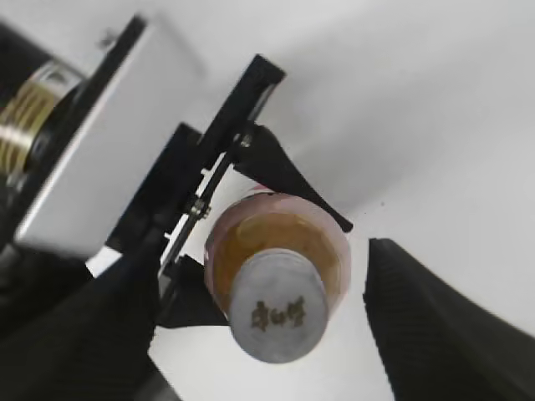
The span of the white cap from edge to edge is 2.7 cm.
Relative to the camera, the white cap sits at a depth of 10.9 cm.
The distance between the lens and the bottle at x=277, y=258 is 11.7 cm.
